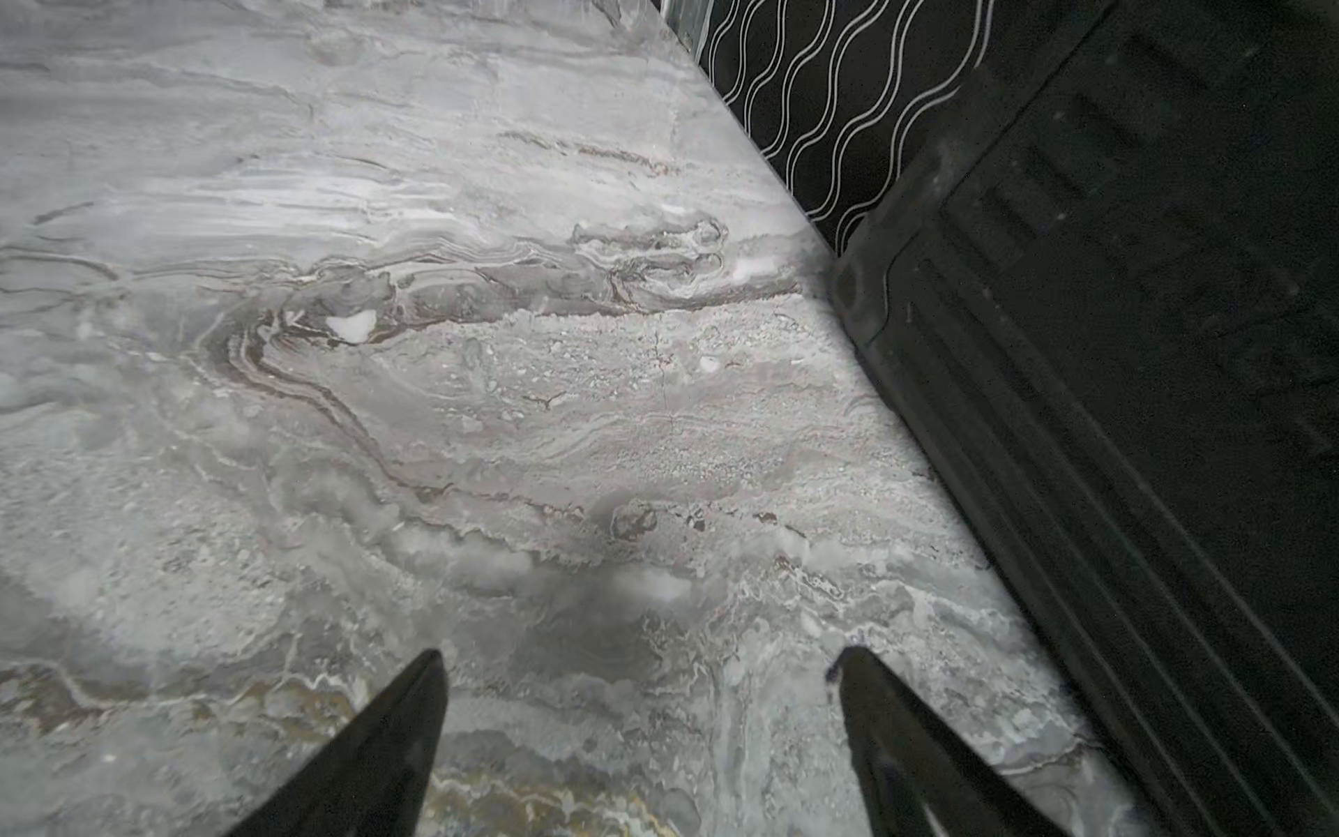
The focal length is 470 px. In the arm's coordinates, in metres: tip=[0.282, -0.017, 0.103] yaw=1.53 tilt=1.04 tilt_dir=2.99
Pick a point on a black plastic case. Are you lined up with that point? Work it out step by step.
Black plastic case: at (1158, 363)
Spot straight below the gripper: (601, 700)
Error right in the picture ≈ 0.161 m
Error up in the picture ≈ 0.086 m
Picture right, in the arm's axes = (cos(yaw), sin(yaw)) = (cos(1.53), sin(1.53)) = (0.041, 0.999)
Picture up, in the arm's axes = (-sin(yaw), cos(yaw)) = (-0.999, 0.041)
Move = error right × picture right + error up × picture up = 0.161 × (0.041, 0.999) + 0.086 × (-0.999, 0.041) = (-0.079, 0.164) m
New position = tip + move = (0.282, -0.017) + (-0.079, 0.164) = (0.203, 0.147) m
Distance to move = √((-0.079)² + 0.164²) = 0.182 m
Lined up (within 0.02 m)? 0.182 ≥ 0.02, so no
